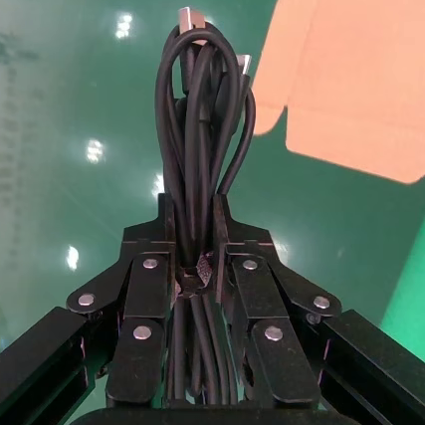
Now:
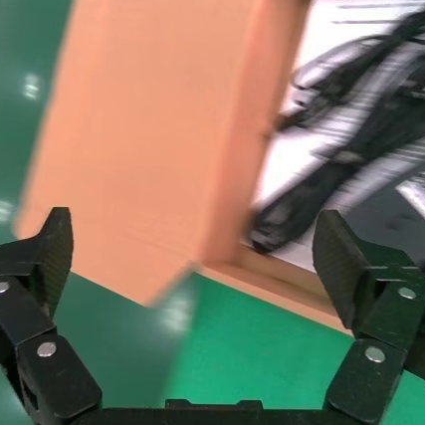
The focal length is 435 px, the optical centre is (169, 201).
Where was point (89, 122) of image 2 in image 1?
[322, 16]
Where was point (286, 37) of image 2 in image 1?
out of view
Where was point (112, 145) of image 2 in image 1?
[355, 35]
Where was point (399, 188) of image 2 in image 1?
out of view
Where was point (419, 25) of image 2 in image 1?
out of view
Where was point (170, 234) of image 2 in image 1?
out of view
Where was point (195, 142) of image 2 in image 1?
out of view
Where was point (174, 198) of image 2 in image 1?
out of view
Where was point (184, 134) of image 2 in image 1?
out of view
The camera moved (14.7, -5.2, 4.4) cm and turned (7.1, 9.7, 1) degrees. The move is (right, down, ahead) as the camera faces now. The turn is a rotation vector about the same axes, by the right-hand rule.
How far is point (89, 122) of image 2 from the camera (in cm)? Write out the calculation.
Match in image 1: (322, 16)
Lens distortion: small
Corrected for the turn = (322, 16) rotated by (-7.1, -9.7, -1) degrees = (236, 81)
Disparity in x = 236 - 89 = 147 px
Pixels from centre = 236 - 169 = 67 px
Depth = (focal length * move right - pixels from centre * move ahead) / disparity = (435 * 14.7 - 67 * 4.4) / 147 = (6394.5 - 294.8) / 147 = 6099.7 / 147 = 41.5 cm
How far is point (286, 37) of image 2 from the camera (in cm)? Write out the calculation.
Match in image 1: out of view, so can't triangulate
Depth by eye: about 32.3 cm
